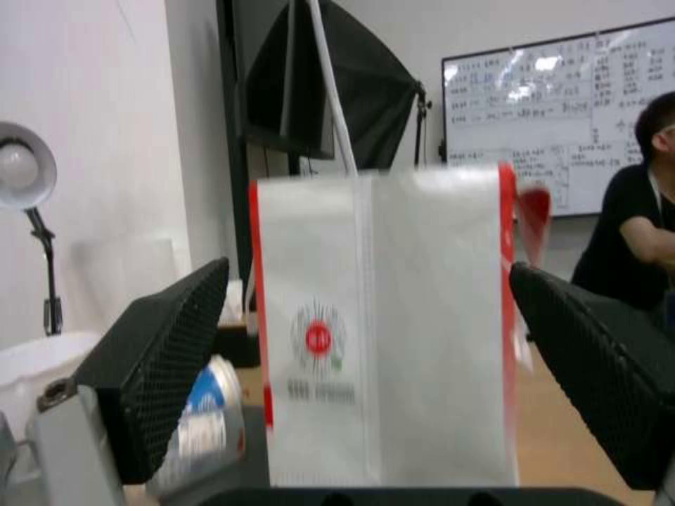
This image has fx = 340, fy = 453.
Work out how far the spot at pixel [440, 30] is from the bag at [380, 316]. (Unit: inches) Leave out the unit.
101.0
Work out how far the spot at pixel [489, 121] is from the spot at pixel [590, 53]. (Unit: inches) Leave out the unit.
24.8
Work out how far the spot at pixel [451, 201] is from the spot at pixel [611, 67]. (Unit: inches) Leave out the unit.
100.4
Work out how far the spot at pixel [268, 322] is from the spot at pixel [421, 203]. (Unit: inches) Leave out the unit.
5.3
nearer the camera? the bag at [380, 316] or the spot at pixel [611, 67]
bag at [380, 316]
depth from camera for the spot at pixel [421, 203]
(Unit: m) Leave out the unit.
0.216
